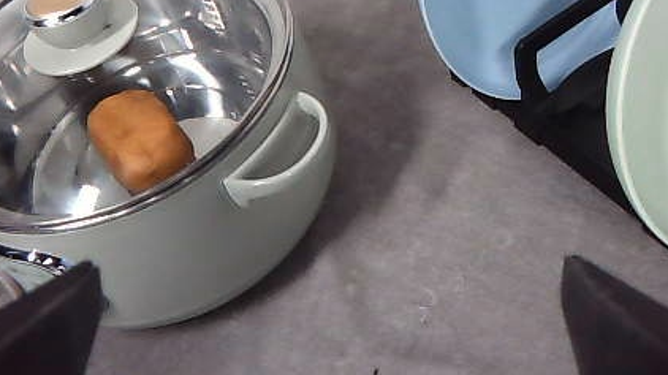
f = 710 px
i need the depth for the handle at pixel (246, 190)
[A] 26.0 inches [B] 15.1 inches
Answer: B
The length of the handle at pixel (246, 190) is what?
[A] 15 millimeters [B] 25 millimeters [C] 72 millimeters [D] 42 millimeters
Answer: C
